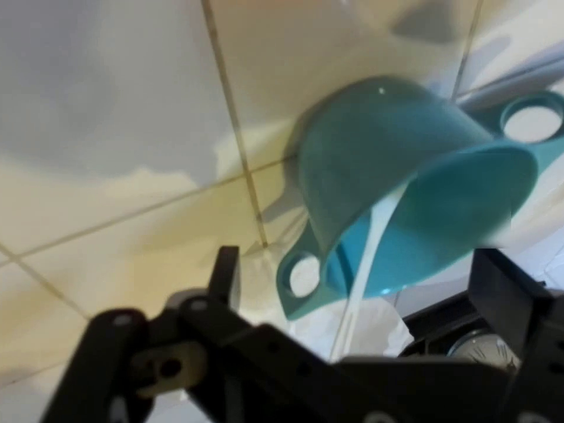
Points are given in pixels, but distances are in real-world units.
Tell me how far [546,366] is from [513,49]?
182mm

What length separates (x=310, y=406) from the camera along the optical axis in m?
0.074

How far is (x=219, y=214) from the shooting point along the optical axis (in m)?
0.229

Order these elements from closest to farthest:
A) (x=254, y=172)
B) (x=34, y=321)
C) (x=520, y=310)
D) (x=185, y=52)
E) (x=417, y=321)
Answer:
(x=520, y=310)
(x=185, y=52)
(x=254, y=172)
(x=34, y=321)
(x=417, y=321)

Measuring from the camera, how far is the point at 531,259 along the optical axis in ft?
1.687

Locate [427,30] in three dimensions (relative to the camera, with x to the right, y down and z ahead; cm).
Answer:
(6.2, -7.8, 18.5)

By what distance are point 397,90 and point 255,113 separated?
0.199 feet

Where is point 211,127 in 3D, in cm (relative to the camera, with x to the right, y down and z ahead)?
(-3.0, -3.6, 18.2)

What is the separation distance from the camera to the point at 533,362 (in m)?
0.086

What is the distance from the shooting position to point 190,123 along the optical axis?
0.176 metres

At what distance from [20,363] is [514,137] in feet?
1.113

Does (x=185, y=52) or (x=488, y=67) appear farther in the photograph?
(x=488, y=67)

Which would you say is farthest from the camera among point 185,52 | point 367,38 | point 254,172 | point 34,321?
point 34,321

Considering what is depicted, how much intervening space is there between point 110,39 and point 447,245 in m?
0.174

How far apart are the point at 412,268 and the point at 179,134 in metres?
0.131

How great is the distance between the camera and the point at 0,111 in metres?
0.144

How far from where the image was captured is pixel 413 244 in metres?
0.224

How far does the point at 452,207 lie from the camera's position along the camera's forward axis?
8.48 inches

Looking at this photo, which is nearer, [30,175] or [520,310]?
[520,310]

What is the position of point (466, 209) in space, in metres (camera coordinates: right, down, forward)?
(0.089, -0.001, 0.211)

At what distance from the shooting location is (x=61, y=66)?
5.53 inches

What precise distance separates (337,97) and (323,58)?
0.064 ft
